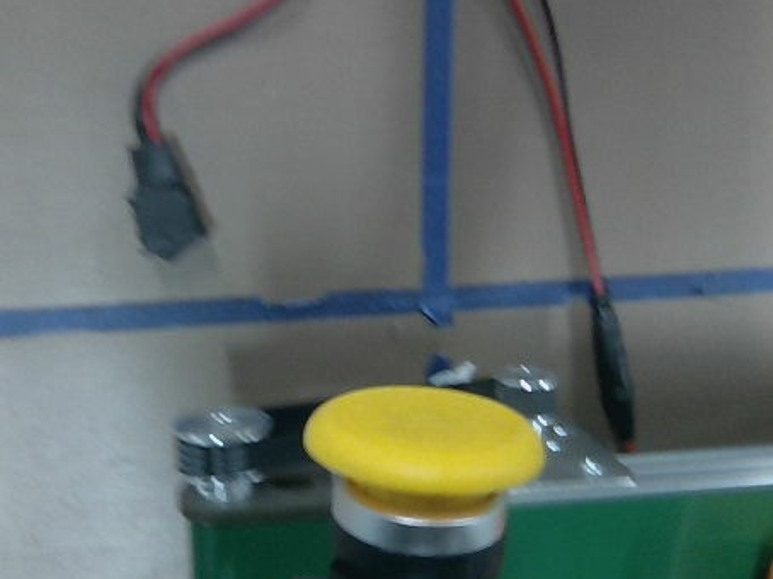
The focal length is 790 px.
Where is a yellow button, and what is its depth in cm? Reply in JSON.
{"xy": [419, 447], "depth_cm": 12.3}
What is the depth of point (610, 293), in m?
0.278
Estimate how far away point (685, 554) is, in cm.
21.9
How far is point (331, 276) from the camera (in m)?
0.261
